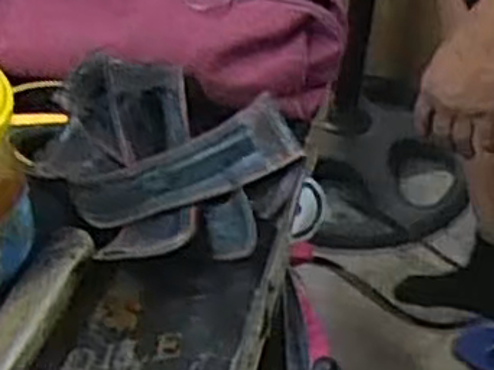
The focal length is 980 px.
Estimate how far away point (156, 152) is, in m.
0.45
